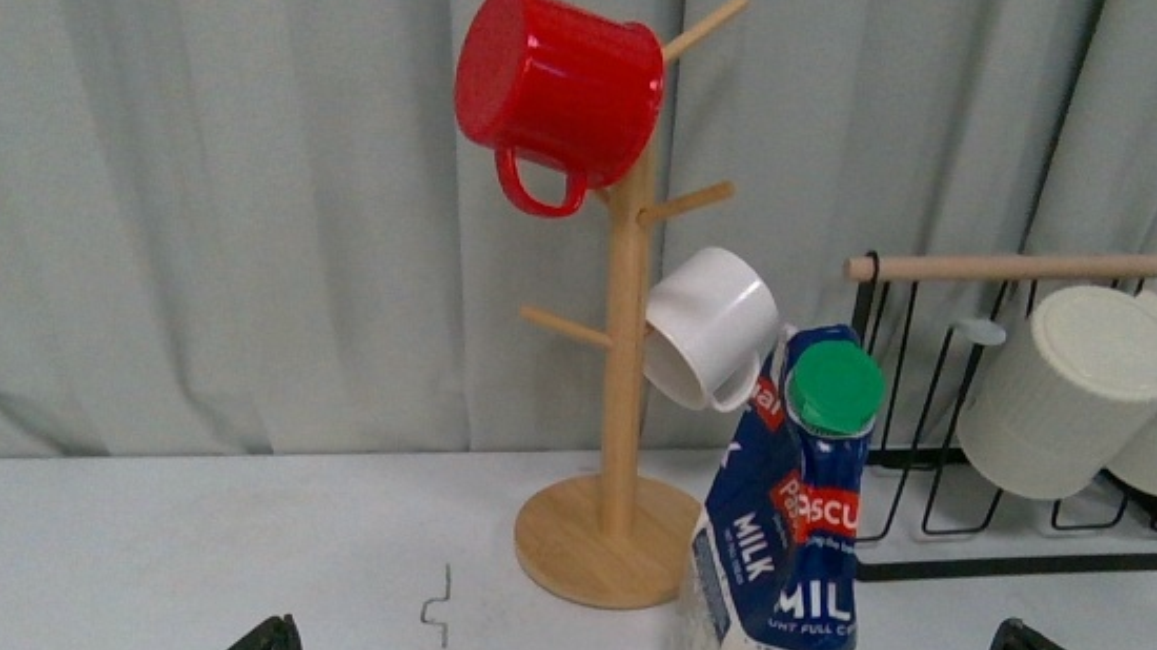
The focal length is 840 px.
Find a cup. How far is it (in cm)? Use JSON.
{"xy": [560, 87], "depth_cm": 33.3}
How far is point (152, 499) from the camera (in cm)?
57.2
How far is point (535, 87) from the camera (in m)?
0.329
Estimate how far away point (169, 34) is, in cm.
44.3
